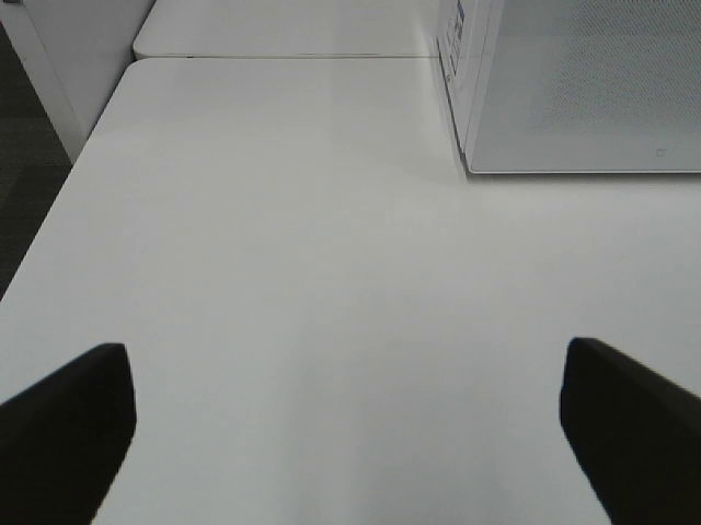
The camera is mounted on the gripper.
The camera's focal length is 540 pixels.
Query: Find the distance between the spot at [163, 464] and the camera. Tell me briefly.
Result: The spot at [163, 464] lies at roughly 33.6 cm from the camera.
Query: How much distance separates the camera from the spot at [280, 101]? Tell me briefly.
Result: The camera sees the spot at [280, 101] at a depth of 62.5 cm.
Query: How far does the camera sit from the spot at [105, 435]? Tell me briefly.
Result: The spot at [105, 435] is at a depth of 10.7 cm.
Query: camera to the spot at [268, 59] distance pls
Tell me briefly.
Result: The z-distance from the camera to the spot at [268, 59] is 69.0 cm.
